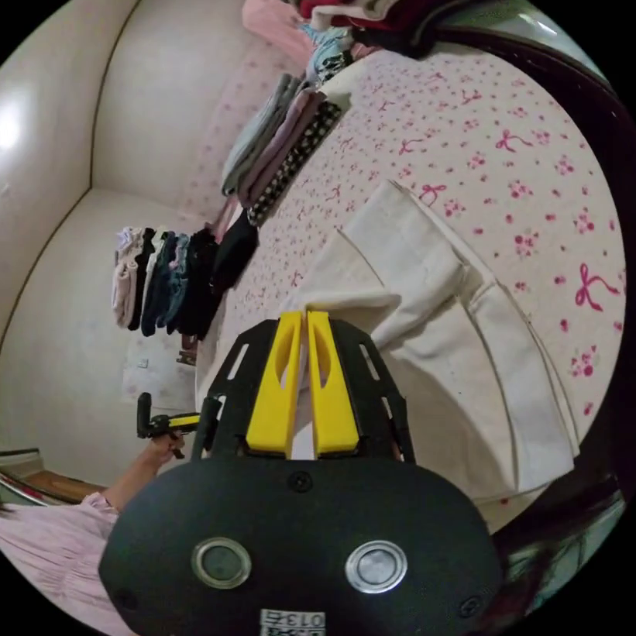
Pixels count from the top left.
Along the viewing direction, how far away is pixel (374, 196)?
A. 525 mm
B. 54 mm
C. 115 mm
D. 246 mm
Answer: D
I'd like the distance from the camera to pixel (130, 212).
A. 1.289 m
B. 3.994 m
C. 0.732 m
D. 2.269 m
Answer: D
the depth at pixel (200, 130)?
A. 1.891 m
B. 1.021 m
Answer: A
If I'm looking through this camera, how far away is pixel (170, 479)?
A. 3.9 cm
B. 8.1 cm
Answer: A
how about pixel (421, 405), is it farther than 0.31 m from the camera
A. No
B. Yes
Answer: A
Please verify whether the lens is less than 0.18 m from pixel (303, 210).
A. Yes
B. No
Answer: B
